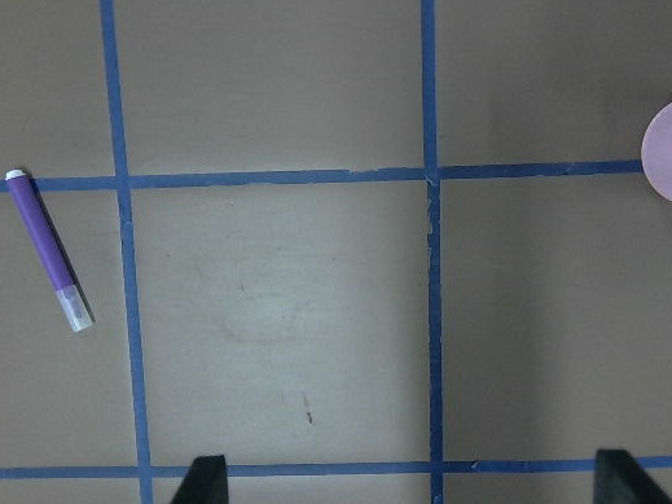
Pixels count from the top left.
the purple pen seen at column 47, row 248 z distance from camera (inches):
19.3
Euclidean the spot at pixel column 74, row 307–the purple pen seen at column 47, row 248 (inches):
2.0
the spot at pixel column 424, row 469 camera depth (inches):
19.9
